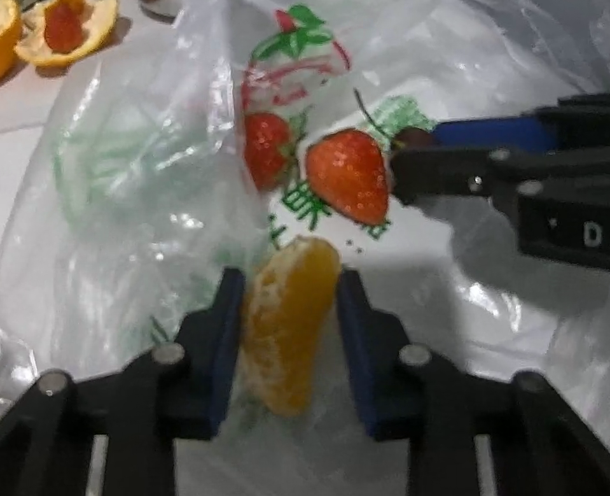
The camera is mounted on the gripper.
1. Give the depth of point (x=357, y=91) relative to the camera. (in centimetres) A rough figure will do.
19 centimeters
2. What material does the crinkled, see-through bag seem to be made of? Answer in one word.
Plastic
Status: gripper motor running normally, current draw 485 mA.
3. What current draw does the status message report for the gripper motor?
485 mA
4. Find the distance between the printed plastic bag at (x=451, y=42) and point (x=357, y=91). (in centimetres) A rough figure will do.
7 centimeters
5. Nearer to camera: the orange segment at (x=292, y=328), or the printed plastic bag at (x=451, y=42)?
the orange segment
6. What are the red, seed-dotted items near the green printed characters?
They are strawberries.
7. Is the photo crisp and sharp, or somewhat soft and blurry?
Somewhat soft and blurry
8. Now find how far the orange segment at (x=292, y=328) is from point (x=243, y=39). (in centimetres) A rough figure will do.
10 centimeters
